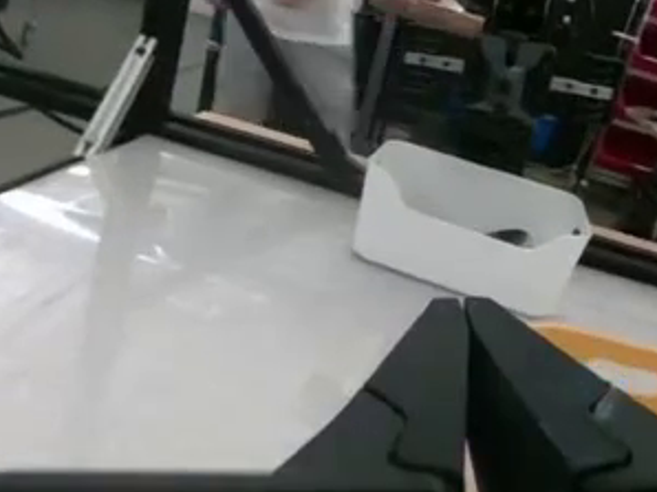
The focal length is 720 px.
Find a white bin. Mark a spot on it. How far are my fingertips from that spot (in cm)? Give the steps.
Where the fingertips would meet: at (457, 322), depth ≈ 10.9 cm
White bin: at (497, 197), depth ≈ 69.4 cm
Ahead = object depth − fingertip depth = 69.4 − 10.9 = 58.5 cm
Right of the fingertips ≈ 9.5 cm
Down from the fingertips ≈ -2.2 cm
Total distance = √(ahead² + right² + down²) = √(58.5² + 9.5² + (-2.2)²) = 59.3 cm
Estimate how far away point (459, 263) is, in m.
0.594
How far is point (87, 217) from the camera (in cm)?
54.0
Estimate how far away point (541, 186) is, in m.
0.684
